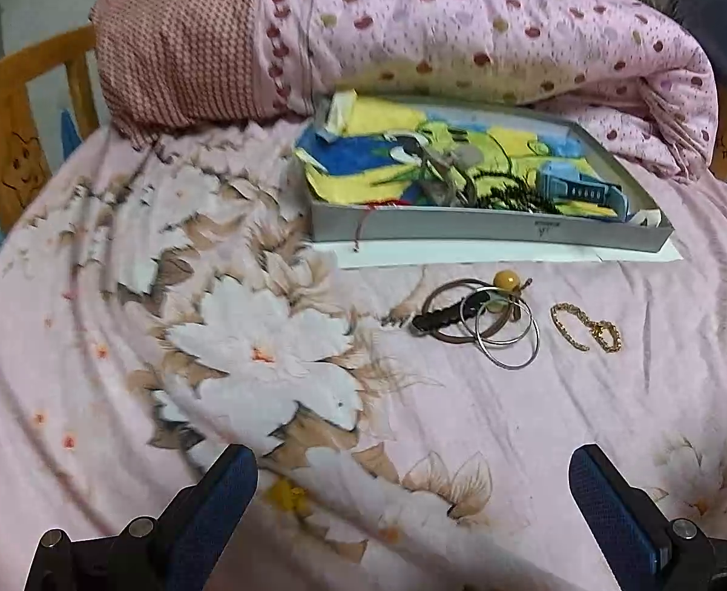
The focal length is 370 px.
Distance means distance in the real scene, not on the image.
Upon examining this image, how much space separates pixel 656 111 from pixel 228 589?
722mm

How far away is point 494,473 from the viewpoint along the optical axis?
0.157 m

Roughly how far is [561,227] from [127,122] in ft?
1.725

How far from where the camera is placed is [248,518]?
0.445ft

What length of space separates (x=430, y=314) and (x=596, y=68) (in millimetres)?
413

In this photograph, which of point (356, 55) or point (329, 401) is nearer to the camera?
point (329, 401)

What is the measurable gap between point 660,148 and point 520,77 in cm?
26.9

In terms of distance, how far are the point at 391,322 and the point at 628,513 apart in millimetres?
176

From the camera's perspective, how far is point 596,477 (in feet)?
0.246

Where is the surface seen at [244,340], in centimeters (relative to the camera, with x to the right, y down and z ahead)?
(-7.1, 2.5, 21.4)

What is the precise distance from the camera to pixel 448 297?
0.240m

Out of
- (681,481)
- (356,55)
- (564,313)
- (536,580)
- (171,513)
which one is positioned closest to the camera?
(171,513)

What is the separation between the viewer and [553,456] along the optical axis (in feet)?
0.533

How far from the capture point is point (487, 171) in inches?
14.11

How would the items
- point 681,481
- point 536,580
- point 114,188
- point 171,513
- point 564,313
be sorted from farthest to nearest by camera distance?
point 114,188 > point 564,313 > point 681,481 > point 536,580 > point 171,513

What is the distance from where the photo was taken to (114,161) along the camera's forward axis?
1.196ft

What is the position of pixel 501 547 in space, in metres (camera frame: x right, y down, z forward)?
(0.060, 0.112, 0.130)

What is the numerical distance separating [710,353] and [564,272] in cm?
15.4

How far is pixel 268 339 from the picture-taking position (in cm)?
21.5

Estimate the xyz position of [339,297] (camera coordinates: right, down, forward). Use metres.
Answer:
(-0.015, 0.001, 0.240)

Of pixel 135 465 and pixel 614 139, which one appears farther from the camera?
pixel 614 139

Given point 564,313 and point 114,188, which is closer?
point 564,313

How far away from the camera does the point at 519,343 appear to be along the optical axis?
8.46 inches
